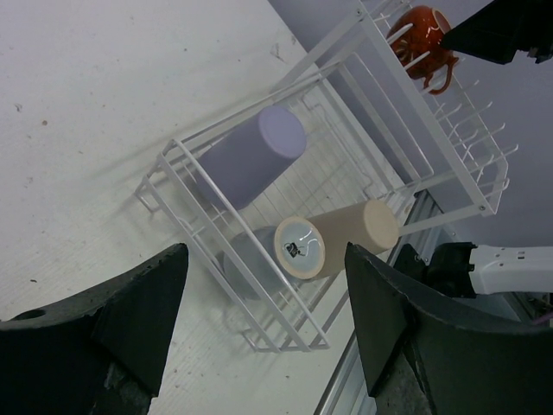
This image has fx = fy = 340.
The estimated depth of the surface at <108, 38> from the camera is 45 cm.
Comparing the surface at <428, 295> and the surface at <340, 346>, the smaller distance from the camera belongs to the surface at <428, 295>.
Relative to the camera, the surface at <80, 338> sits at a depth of 7 cm.
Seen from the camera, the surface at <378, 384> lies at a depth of 11 cm.
